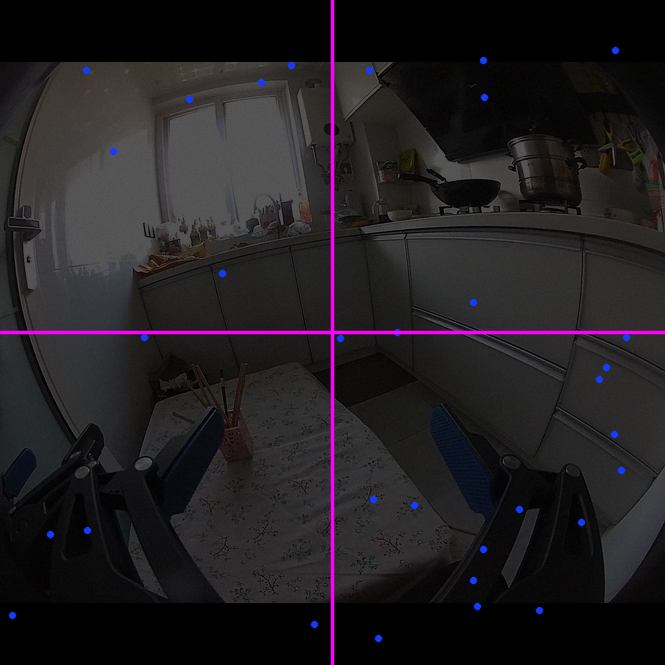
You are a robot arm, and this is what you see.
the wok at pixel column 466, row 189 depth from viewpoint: 77.8 centimeters
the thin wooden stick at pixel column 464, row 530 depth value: 46.8 centimeters
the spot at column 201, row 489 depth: 44.0 centimeters
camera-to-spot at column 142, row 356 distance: 92.4 centimeters
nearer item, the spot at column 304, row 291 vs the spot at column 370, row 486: The spot at column 370, row 486
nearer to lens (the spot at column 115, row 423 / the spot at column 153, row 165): The spot at column 115, row 423
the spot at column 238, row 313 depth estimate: 121.6 centimeters
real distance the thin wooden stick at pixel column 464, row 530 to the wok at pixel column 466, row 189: 115.6 centimeters
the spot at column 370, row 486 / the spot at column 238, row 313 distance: 103.1 centimeters
